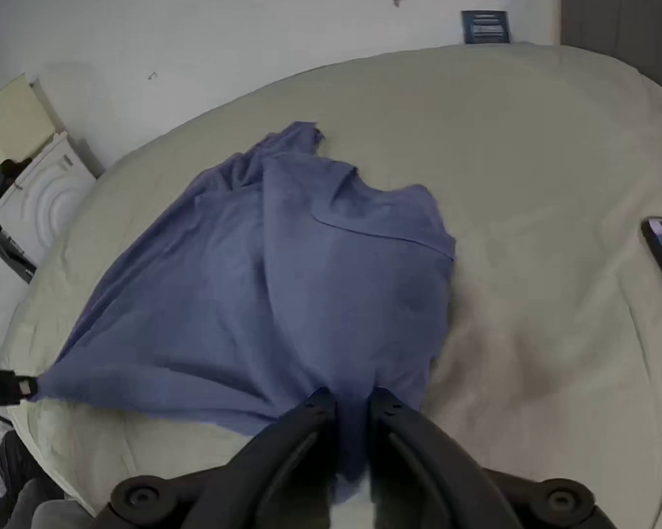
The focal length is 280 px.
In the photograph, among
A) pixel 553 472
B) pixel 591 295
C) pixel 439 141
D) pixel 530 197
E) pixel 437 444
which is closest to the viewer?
pixel 437 444

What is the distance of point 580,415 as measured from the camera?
0.324 ft

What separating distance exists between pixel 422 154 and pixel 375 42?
2.667ft

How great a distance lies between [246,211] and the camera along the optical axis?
0.279 m

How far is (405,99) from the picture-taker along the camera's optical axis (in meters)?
0.394

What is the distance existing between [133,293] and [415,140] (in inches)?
15.24

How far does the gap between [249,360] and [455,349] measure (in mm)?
136

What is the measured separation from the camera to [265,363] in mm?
173

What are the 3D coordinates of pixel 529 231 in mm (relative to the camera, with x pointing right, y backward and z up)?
(157, -181, 27)

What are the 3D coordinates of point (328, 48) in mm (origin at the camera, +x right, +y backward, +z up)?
(-26, -790, 766)

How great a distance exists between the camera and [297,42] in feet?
2.549

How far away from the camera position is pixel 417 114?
0.346 meters

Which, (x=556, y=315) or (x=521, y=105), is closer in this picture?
(x=556, y=315)

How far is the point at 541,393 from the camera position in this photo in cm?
11.7

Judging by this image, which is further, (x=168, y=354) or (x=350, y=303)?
(x=168, y=354)

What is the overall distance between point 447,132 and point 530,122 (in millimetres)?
121

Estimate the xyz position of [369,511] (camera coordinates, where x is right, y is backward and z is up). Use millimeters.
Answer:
(18, -113, -138)

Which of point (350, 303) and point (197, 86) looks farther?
point (197, 86)

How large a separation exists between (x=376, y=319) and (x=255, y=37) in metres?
1.087

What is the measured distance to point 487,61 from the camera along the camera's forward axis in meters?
0.468

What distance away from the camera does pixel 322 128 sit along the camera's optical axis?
399 millimetres

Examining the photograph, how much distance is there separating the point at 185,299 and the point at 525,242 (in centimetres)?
30.6

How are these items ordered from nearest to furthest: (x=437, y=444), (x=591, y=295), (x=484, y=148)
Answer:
1. (x=437, y=444)
2. (x=591, y=295)
3. (x=484, y=148)
